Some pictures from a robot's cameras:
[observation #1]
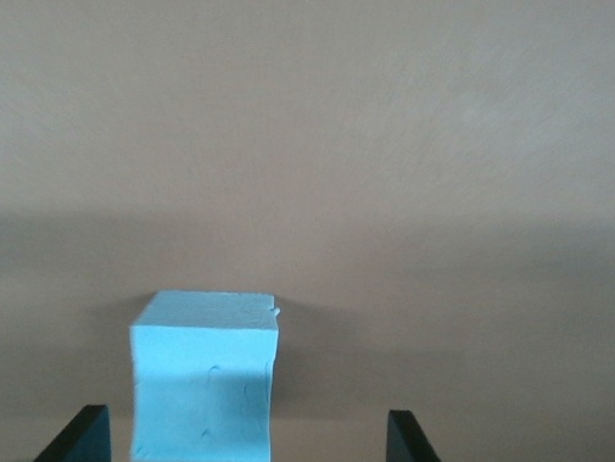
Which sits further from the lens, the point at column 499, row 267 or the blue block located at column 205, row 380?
point at column 499, row 267
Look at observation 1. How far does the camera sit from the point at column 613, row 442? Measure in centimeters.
27.3
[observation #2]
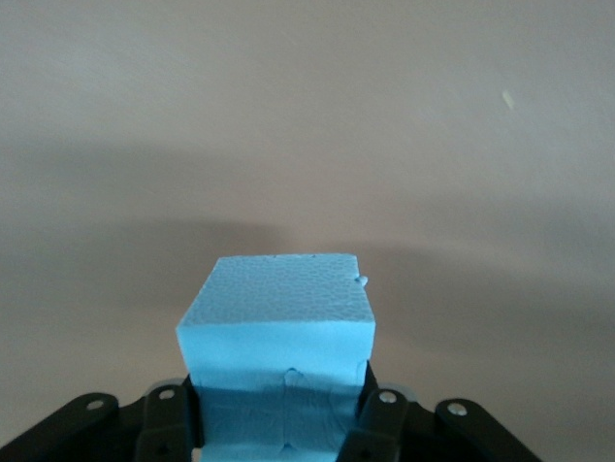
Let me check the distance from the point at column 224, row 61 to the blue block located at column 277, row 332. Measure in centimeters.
19.8
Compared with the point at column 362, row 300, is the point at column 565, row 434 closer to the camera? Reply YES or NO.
NO
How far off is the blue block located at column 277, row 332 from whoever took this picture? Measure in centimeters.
11.5
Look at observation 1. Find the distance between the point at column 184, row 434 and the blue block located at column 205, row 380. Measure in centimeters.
2.5
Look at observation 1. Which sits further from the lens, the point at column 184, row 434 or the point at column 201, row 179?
point at column 201, row 179
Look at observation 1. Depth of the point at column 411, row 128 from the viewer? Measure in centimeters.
24.3
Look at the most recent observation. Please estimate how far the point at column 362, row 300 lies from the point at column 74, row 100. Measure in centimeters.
24.8
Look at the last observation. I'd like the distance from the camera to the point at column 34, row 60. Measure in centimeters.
25.2
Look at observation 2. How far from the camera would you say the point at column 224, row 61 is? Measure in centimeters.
24.6
